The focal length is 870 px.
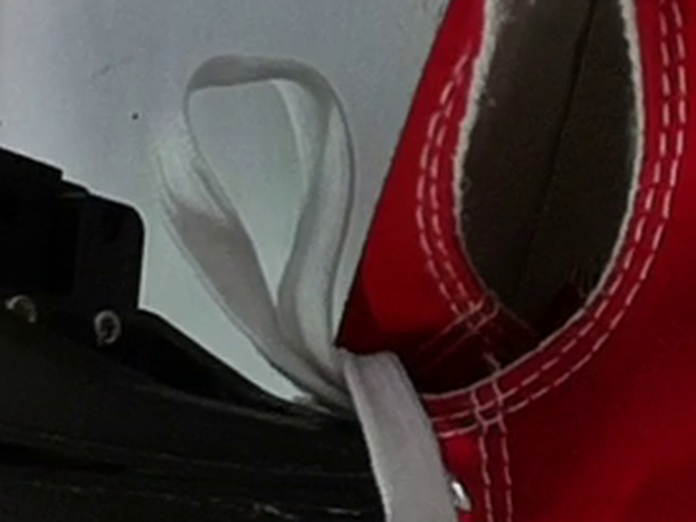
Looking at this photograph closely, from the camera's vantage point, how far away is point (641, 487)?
102 mm

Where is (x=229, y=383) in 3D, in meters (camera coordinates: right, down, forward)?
(-0.020, 0.021, 0.145)

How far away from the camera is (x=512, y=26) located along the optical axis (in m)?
0.085

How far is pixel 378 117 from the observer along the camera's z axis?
19.7cm

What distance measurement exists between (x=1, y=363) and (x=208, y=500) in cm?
3.5

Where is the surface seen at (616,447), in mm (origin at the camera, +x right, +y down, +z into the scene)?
(32, 23, 102)

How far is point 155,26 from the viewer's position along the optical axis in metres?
0.271

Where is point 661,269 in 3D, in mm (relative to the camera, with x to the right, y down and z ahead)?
(35, 1, 93)

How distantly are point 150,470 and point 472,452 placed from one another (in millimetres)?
43

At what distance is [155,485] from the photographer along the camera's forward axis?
0.372ft

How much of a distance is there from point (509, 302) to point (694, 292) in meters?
0.029

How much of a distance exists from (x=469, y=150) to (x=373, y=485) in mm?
46

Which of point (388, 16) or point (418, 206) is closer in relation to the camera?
point (418, 206)

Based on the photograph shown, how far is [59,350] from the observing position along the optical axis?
12.0 centimetres

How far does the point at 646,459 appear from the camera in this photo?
0.330 feet

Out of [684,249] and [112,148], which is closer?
[684,249]

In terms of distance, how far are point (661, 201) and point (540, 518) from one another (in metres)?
0.045

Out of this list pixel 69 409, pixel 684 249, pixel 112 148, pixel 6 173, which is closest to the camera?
pixel 684 249

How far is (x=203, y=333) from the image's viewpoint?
0.965 ft

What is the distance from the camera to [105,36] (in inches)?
12.06

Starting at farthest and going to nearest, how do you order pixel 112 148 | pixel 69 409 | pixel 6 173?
pixel 112 148, pixel 6 173, pixel 69 409

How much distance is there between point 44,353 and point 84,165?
0.811 feet
